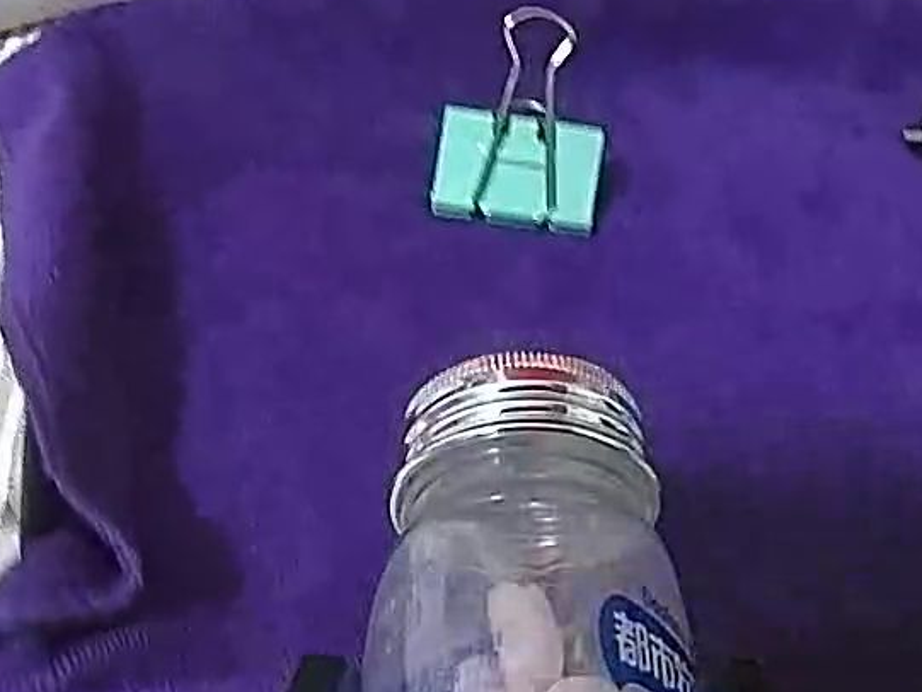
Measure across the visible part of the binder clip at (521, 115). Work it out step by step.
Real size: about 3.8 cm
Edges: (447, 106), (596, 126)
Size in the image = sqrt((596 - 447)^2 + (126 - 106)^2) = 150 px
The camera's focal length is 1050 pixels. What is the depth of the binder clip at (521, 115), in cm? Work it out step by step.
Distance = focal length * real size / size in the image = 1050 * 3.8 / 150 = 26.6 cm
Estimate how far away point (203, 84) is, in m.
0.26
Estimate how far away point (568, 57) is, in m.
0.29
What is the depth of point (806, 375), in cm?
24.7
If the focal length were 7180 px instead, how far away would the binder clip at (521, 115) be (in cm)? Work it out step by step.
Distance = focal length * real size / size in the image = 7180 * 3.8 / 150 = 181.9 cm
